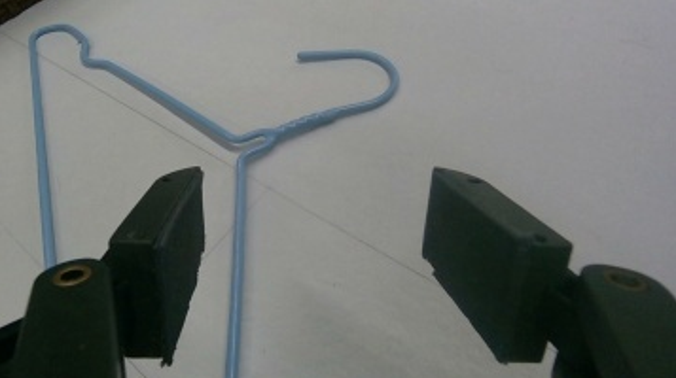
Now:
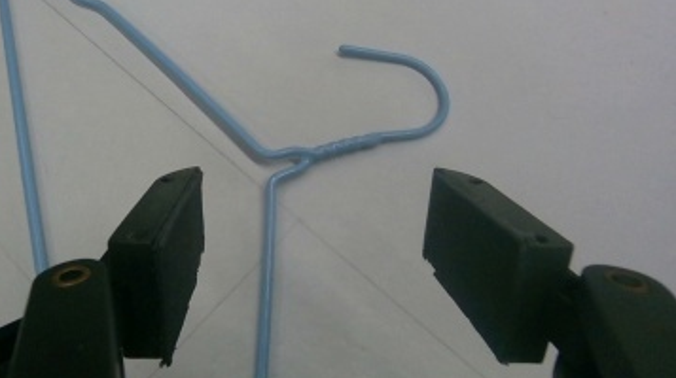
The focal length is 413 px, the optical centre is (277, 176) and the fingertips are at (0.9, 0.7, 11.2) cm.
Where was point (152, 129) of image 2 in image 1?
[144, 141]
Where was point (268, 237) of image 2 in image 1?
[238, 206]
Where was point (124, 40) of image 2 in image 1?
[123, 84]
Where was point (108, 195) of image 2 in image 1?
[108, 194]
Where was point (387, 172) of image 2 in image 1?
[346, 139]
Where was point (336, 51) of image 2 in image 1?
[295, 60]
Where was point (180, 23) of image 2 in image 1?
[167, 64]
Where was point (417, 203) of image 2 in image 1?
[377, 159]
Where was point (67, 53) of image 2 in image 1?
[80, 101]
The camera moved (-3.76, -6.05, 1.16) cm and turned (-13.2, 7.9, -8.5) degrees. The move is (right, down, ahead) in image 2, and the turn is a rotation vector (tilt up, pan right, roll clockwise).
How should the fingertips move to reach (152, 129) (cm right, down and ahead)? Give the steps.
Match in image 1: (144, 141)
Lens distortion: small
Corrected for the turn = (144, 141) rotated by (13.2, -7.9, 8.5) degrees = (83, 10)
Parallax in y = 10 - 129 = -119 px
Pixels from centre = 10 - 176 = -166 px
Depth = (focal length × move down - pixels from centre × move ahead) / parallax = (413 × (-6.05) - (-166) × 1.16) / (-119) = (-2498.65 - (-192.56)) / (-119) = -2306.09 / (-119) = 19.4 cm
Right of the camera = (x - centre x) × depth / focal length = (152 - 277) × 19.4 / 413 = -5.9 cm
Down from the camera = (y - centre y) × depth / focal length = (129 - 176) × 19.4 / 413 = -2.2 cm
Offset = (right, down, depth) - fingertips = (-5.9, -2.2, 19.4) - (0.9, 0.7, 11.2) = (-6.8, -2.9, 8.2) cm
Is that point where the fingertips would close? no
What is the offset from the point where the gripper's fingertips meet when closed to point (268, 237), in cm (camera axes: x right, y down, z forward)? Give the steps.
Match in image 1: (238, 206)
Lens distortion: small
Corrected for the turn = (238, 206) rotated by (13.2, -7.9, 8.5) degrees = (182, 99)
Parallax in y = 99 - 237 = -138 px
Pixels from centre = 99 - 176 = -77 px
Depth = (focal length × move down - pixels from centre × move ahead) / parallax = (413 × (-6.05) - (-77) × 1.16) / (-138) = (-2498.65 - (-89.32)) / (-138) = -2409.33 / (-138) = 17.5 cm
Right of the camera = (x - centre x) × depth / focal length = (268 - 277) × 17.5 / 413 = -0.4 cm
Down from the camera = (y - centre y) × depth / focal length = (237 - 176) × 17.5 / 413 = 2.6 cm
Offset = (right, down, depth) - fingertips = (-0.4, 2.6, 17.5) - (0.9, 0.7, 11.2) = (-1.3, 1.9, 6.3) cm
Is that point where the fingertips would close? no
